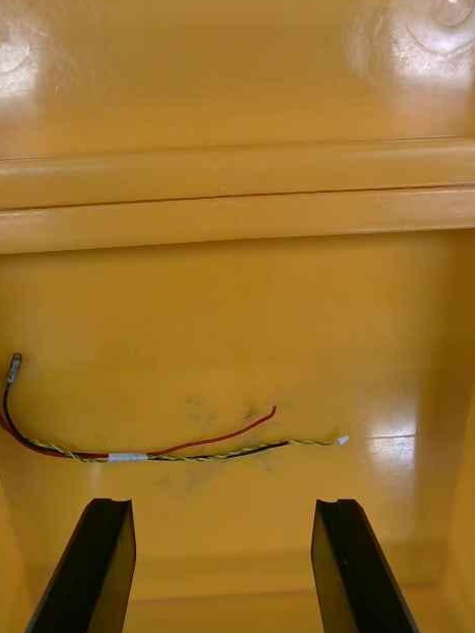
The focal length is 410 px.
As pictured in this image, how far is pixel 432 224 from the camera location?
149 mm

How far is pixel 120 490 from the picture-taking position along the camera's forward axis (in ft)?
0.841

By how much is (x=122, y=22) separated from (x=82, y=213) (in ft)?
0.327

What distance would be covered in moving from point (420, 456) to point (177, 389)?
0.164m

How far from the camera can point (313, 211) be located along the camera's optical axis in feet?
0.475

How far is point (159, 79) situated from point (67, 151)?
0.055 metres

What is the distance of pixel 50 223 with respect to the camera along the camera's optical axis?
0.140 m

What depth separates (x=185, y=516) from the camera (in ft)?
0.876

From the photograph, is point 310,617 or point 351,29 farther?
point 310,617

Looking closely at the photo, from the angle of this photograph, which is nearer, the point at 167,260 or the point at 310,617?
the point at 167,260

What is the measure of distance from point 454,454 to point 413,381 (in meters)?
0.066

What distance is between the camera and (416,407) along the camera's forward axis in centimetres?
25.2

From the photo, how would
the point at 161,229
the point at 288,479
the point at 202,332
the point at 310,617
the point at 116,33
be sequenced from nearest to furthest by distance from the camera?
the point at 161,229 → the point at 116,33 → the point at 202,332 → the point at 288,479 → the point at 310,617

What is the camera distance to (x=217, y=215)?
14.3cm

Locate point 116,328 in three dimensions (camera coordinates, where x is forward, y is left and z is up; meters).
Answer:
(0.221, 0.067, -0.006)

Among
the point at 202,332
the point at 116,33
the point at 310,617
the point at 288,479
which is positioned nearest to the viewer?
the point at 116,33

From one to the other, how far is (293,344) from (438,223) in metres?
0.105

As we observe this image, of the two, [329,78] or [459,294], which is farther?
[459,294]

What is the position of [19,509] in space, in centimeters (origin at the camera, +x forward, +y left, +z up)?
(25.6, 14.1, -12.5)

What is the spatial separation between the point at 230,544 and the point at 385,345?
0.172 m

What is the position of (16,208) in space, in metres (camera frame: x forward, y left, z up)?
(0.138, 0.077, 0.038)

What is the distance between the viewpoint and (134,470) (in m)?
0.252

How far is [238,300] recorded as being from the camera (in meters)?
0.220
